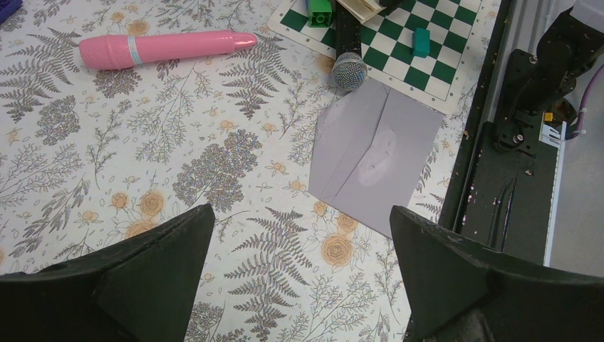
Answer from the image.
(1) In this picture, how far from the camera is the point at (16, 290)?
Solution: 0.05 meters
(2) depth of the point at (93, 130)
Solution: 0.40 meters
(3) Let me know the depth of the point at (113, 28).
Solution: 0.46 meters
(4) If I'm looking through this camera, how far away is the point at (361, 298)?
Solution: 0.37 meters
